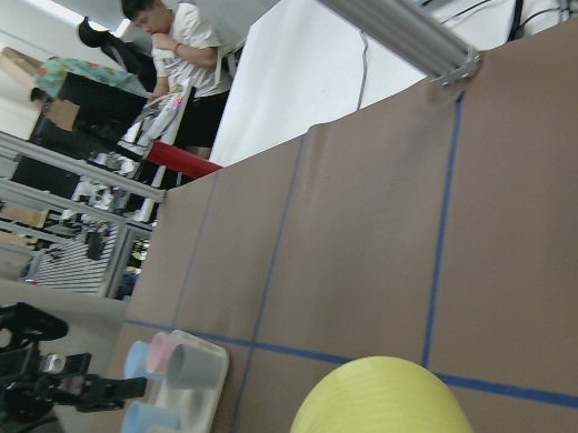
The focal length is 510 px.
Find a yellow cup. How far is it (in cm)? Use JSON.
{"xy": [381, 412], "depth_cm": 14.8}
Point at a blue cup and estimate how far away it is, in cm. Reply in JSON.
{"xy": [133, 369], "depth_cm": 103.3}
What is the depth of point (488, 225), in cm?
56.4
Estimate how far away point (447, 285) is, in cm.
58.1
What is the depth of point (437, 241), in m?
0.62
